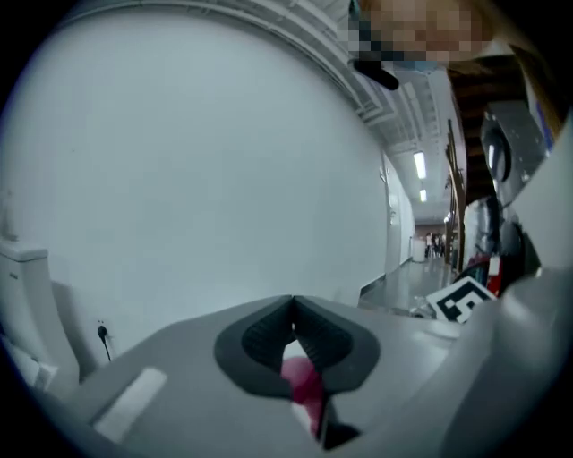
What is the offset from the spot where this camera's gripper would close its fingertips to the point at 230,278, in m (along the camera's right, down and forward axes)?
(-0.241, 0.150, 0.388)

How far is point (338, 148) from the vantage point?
1.03 m

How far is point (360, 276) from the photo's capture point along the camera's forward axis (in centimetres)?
116.4

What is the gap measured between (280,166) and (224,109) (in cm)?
40.7

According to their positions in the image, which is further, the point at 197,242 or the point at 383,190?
the point at 383,190

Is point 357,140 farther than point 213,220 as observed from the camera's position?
Yes

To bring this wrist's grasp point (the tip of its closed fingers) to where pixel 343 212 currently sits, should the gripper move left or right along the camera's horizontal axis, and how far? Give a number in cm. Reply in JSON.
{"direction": "right", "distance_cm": 41.4}

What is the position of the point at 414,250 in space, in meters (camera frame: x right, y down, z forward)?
(4.517, 0.826, 3.798)

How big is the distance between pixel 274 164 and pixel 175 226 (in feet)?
1.70

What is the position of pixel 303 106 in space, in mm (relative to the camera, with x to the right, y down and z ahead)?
(107, -899, 797)

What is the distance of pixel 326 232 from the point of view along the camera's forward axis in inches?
33.85

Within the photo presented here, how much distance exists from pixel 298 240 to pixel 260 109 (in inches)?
29.89

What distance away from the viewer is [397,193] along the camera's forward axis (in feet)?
7.70

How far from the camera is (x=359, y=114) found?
1.51 metres

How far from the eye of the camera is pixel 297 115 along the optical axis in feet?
2.48

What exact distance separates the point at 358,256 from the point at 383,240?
2.678ft

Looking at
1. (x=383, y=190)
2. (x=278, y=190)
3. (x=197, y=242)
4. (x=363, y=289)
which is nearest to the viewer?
(x=197, y=242)

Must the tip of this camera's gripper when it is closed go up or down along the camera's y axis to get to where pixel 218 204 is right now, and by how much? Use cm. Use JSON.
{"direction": "up", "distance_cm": 14.5}

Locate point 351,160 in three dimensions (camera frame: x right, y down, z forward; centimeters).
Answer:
(60.4, -65.2, 115.3)

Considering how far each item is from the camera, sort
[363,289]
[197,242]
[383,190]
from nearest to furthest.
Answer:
[197,242]
[363,289]
[383,190]

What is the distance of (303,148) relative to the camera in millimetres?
767

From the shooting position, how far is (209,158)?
45.9 cm

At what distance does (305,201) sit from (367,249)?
0.95 meters

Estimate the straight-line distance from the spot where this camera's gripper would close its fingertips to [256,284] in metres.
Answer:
0.52

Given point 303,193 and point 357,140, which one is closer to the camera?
point 303,193

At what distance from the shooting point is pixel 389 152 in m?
2.25

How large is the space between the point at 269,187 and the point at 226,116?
0.41 m
